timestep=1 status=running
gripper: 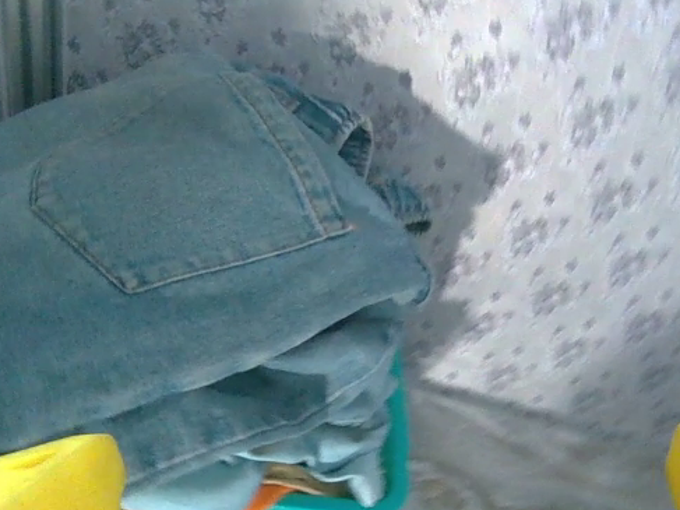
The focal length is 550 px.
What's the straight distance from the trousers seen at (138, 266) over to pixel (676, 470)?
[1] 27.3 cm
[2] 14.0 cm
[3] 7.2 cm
1

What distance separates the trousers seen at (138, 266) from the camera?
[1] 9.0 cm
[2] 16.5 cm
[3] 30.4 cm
3

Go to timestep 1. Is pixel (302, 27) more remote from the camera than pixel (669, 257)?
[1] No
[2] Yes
1

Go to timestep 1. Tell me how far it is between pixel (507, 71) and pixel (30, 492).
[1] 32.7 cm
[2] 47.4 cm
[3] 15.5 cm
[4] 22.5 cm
2

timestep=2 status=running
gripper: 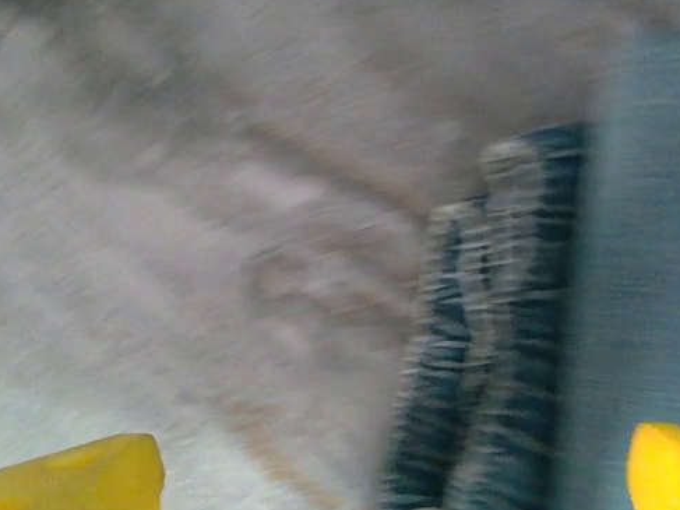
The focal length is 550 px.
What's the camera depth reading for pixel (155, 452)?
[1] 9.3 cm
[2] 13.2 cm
1

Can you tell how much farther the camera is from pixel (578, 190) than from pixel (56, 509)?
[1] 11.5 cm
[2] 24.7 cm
1

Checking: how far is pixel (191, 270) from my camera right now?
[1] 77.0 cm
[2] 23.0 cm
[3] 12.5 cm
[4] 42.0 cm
2

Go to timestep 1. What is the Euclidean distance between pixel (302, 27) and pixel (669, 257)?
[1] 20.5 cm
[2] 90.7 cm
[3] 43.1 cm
3

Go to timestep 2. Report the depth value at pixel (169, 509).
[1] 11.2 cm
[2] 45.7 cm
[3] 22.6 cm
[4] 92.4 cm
3

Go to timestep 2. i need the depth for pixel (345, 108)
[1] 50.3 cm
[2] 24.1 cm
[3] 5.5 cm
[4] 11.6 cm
2

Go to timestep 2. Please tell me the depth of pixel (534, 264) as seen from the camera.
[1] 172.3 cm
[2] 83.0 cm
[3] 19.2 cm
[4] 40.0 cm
3

